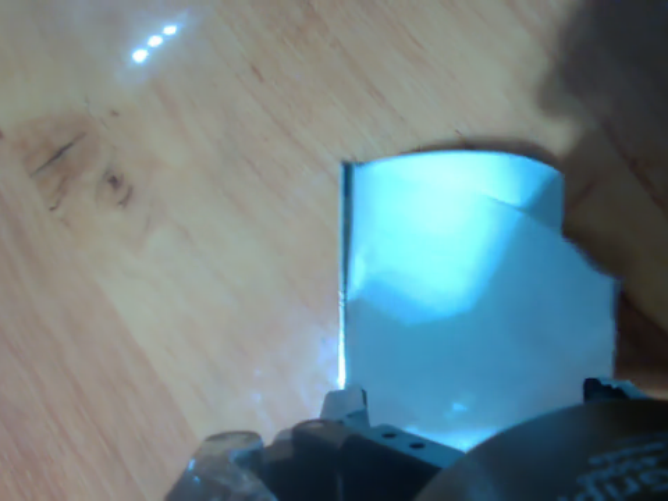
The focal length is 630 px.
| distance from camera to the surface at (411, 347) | 332 millimeters |
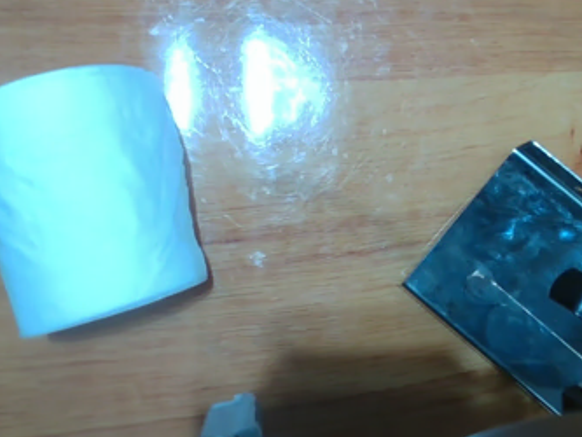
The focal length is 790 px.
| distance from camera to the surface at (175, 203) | 373 millimeters |
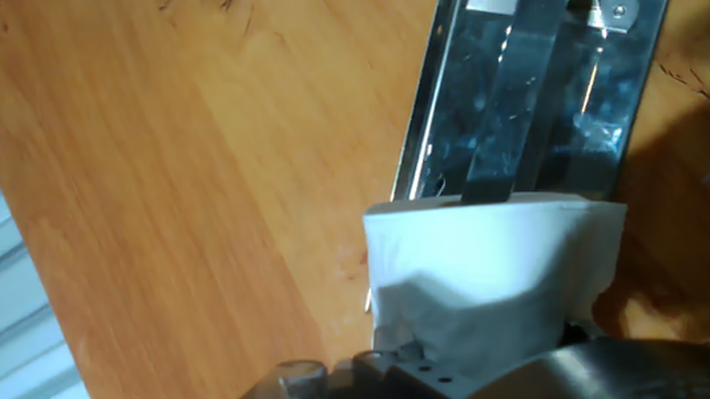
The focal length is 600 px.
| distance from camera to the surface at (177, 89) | 367 millimeters |
